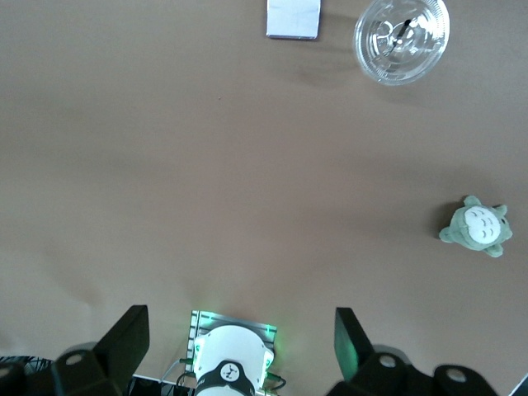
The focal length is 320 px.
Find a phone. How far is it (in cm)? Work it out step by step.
Position in the image: (293, 17)
Edge pixels: (266, 19), (319, 19)
Span in the image = 319 - 266 = 53 px
Physical span: about 7.6 cm
Distance = focal length * physical span / span in the image = 320 * 7.6 / 53 = 45.9 cm
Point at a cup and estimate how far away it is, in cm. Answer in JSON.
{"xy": [402, 38], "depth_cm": 34.3}
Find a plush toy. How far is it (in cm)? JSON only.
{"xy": [476, 227], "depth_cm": 51.3}
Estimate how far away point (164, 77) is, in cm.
51.7
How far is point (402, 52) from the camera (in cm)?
35.1
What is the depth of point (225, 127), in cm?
54.3
